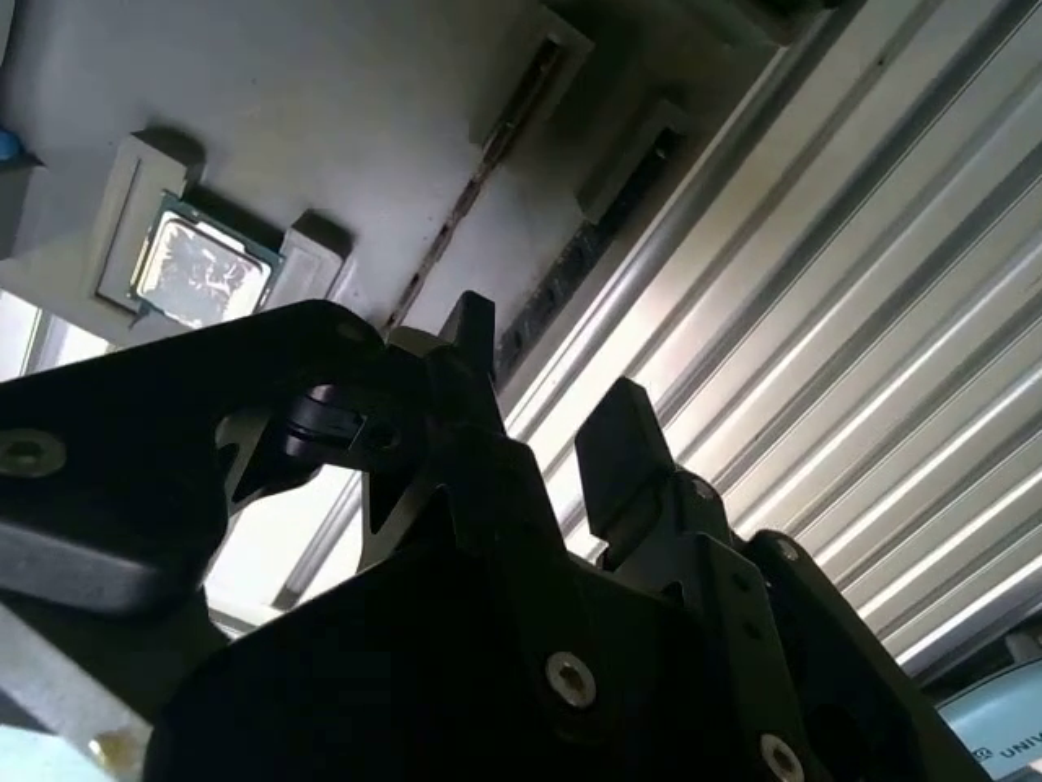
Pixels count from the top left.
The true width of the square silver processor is 3.4 centimetres.
